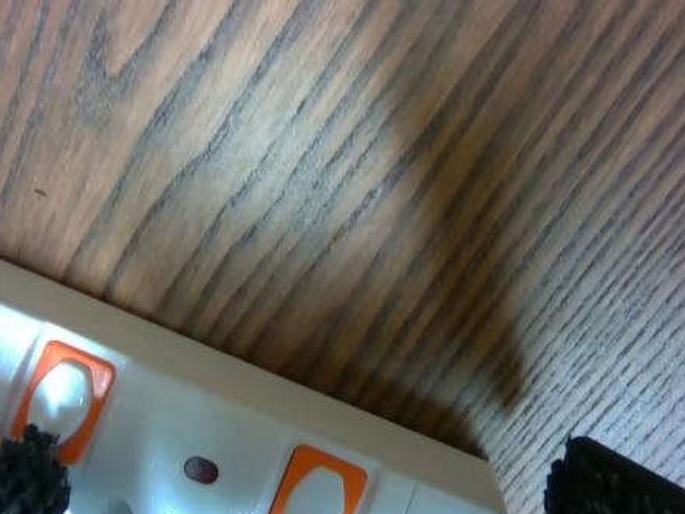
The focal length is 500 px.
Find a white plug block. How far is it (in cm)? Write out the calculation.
Position in the image: (61, 403)
Edge pixels: (39, 382), (87, 413)
Size in pixels = sqrt((87 - 39)^2 + (413 - 382)^2) = 57 px
Real size ≈ 1.1 cm
Distance = focal length * real size / size in pixels = 500 * 1.1 / 57 = 9.6 cm
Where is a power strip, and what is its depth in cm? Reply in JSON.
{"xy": [232, 466], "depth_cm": 9.9}
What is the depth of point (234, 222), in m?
0.11
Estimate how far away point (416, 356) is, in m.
0.11
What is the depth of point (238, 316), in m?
0.12
